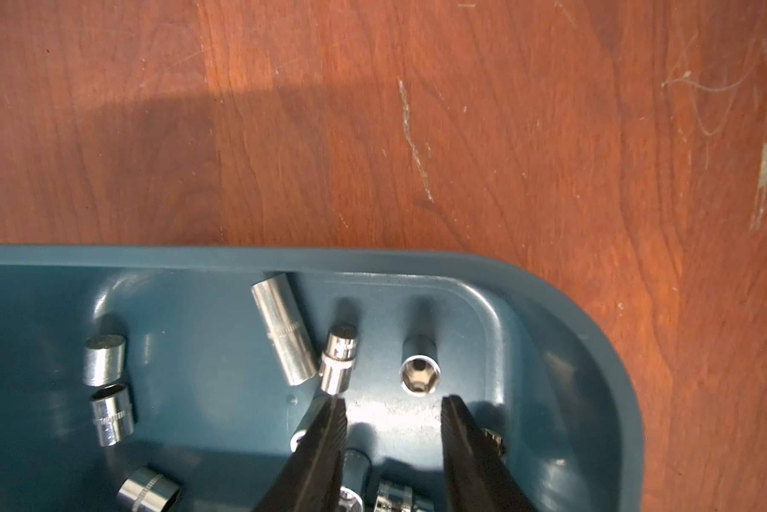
From the tips of the fingers, how far is it to the short socket at 112,409? Reply in plain English.
Answer:
The distance separating the short socket at 112,409 from the fingertips is 165 millimeters.
my fingertips and the steel socket at 419,368: how far apart? Reply in plain English.
Answer:
Measured from the fingertips, the steel socket at 419,368 is 38 millimeters away.
